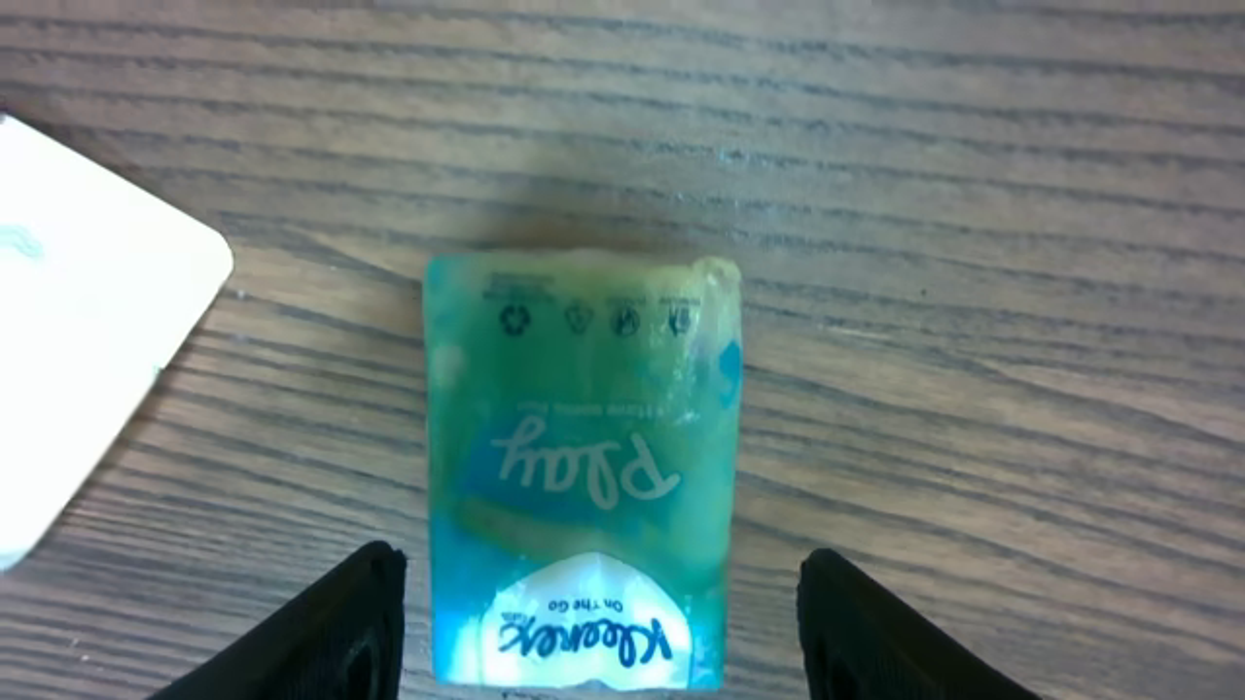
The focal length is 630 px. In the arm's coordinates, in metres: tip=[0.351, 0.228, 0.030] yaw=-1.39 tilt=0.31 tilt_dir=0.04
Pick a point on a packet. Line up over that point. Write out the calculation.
Packet: pixel (586, 356)
Spot straight below the gripper: (614, 565)
Error right in the image ~ -0.004 m
Error up in the image ~ 0.032 m
Image right, in the arm's axes = (cos(yaw), sin(yaw)) = (cos(-1.39), sin(-1.39)) = (0.180, -0.984)
Image up, in the arm's axes = (-sin(yaw), cos(yaw)) = (0.984, 0.180)
Move = error right * image right + error up * image up = -0.004 * (0.180, -0.984) + 0.032 * (0.984, 0.180) = (0.031, 0.010) m
Target = tip + move = (0.351, 0.228) + (0.031, 0.010) = (0.382, 0.238) m
Length of the move = sqrt(0.031**2 + 0.010**2) = 0.033 m
Lined up before the move (within 0.02 m)? 0.033 >= 0.02, so no
